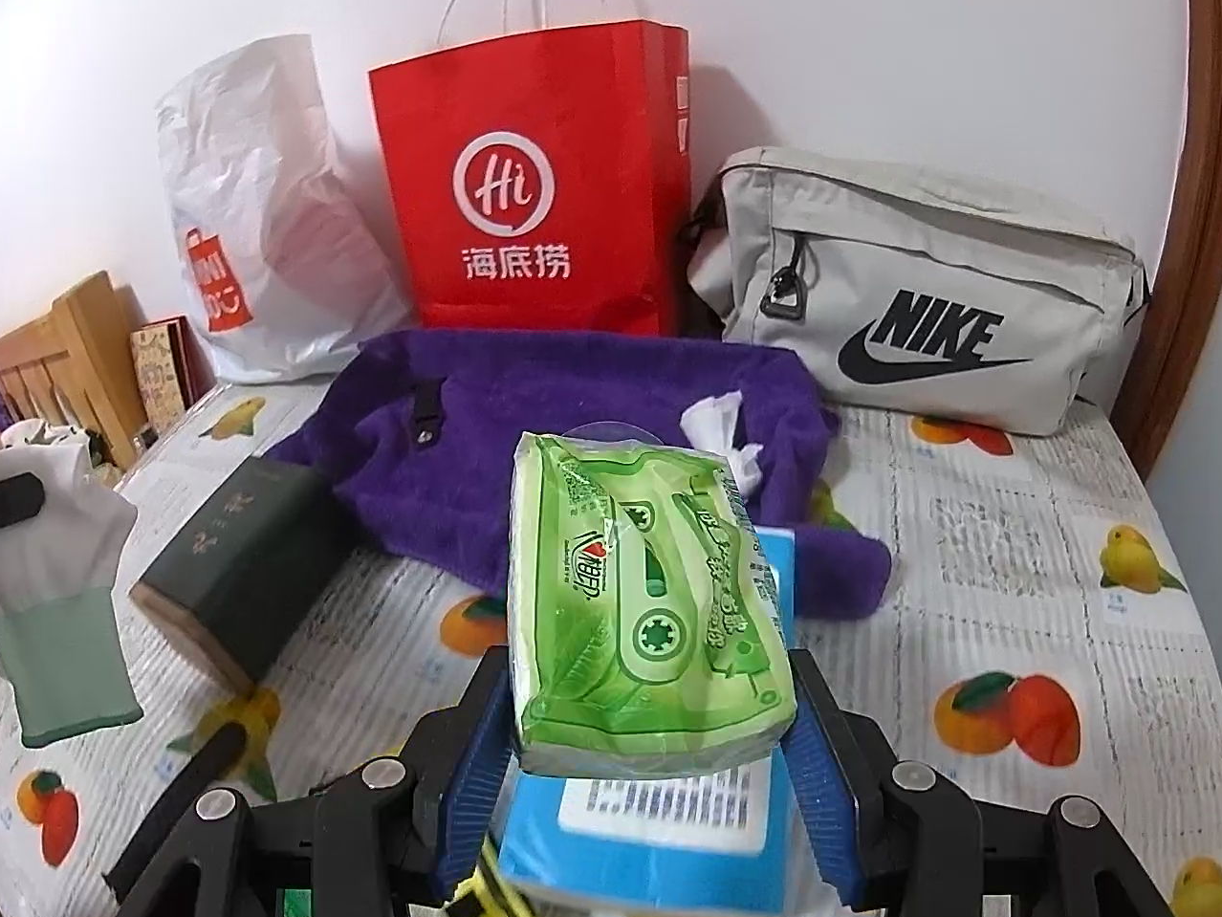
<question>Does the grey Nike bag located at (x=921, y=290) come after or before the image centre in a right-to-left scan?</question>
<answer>before</answer>
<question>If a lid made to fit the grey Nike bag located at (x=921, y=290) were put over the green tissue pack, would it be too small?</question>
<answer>no</answer>
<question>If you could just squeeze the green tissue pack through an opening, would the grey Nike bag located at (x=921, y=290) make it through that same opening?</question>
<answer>no</answer>
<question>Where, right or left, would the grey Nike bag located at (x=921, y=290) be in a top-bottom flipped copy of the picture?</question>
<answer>right</answer>
